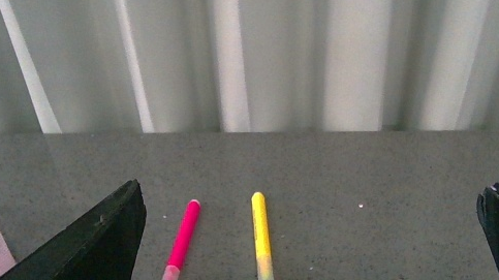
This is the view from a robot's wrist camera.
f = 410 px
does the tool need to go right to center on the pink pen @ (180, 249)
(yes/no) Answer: No.
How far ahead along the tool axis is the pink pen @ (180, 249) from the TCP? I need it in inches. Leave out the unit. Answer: 8.8
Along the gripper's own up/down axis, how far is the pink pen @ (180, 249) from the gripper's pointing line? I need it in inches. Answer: down: 11.2
